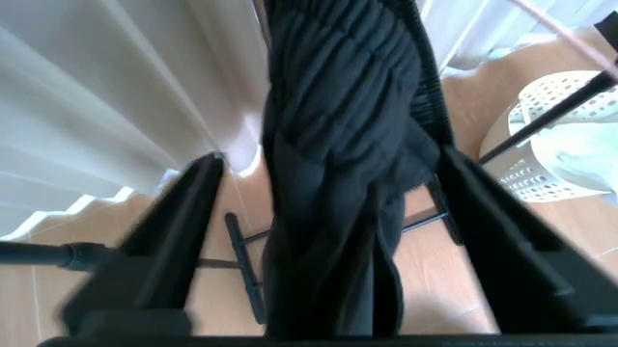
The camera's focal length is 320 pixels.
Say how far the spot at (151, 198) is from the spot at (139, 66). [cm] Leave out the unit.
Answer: 74
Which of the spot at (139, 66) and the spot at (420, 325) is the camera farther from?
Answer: spot at (420, 325)
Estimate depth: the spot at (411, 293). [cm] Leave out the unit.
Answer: 110
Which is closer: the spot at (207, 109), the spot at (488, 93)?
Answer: spot at (207, 109)
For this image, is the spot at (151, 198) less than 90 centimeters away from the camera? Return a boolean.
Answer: False
